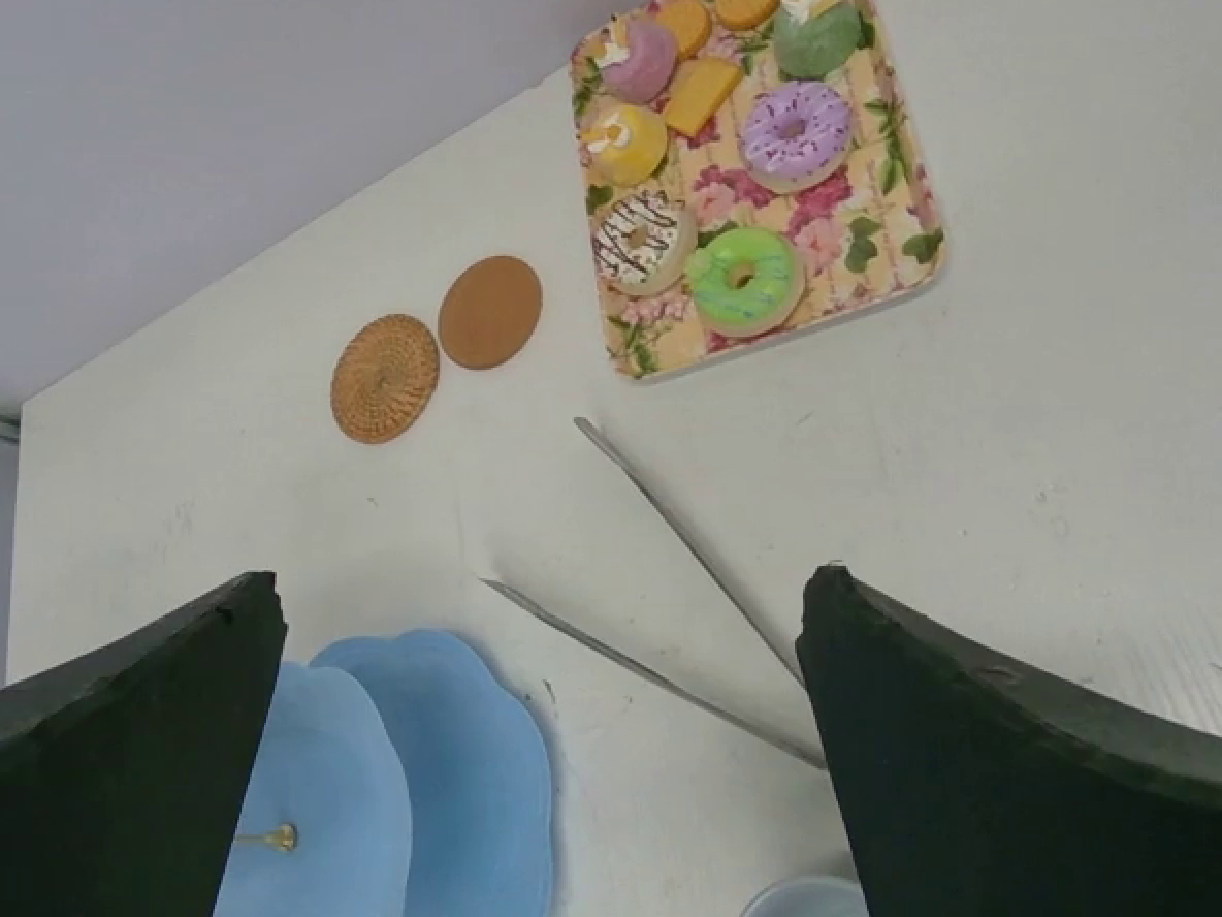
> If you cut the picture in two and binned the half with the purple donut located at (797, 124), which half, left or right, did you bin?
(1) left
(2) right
(2) right
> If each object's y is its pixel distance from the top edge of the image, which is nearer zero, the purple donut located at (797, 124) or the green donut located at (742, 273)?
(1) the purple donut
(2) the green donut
(1) the purple donut
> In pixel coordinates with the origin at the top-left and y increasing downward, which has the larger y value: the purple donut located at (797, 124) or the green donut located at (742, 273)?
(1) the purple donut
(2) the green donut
(2) the green donut
